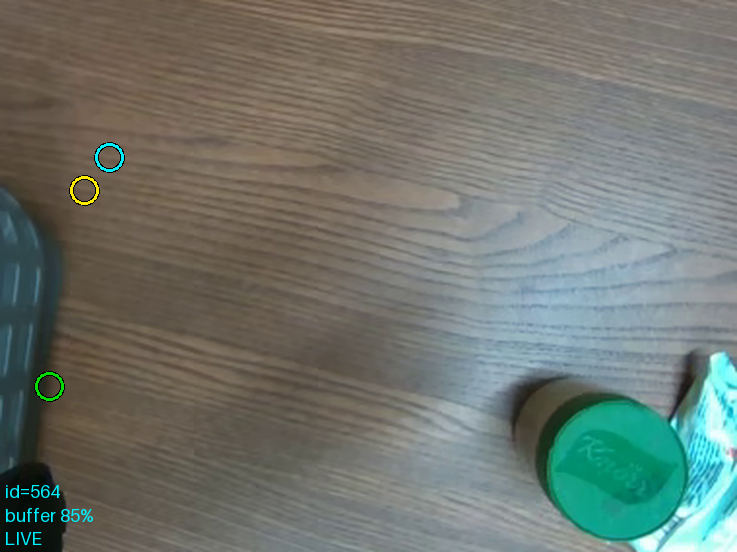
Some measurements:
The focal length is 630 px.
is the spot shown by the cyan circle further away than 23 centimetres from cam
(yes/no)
Yes.
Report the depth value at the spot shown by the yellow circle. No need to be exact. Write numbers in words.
Forty centimetres.
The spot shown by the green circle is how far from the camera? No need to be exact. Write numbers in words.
Thirty-nine centimetres.
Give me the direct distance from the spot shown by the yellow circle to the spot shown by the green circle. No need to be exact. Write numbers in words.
Twelve centimetres.
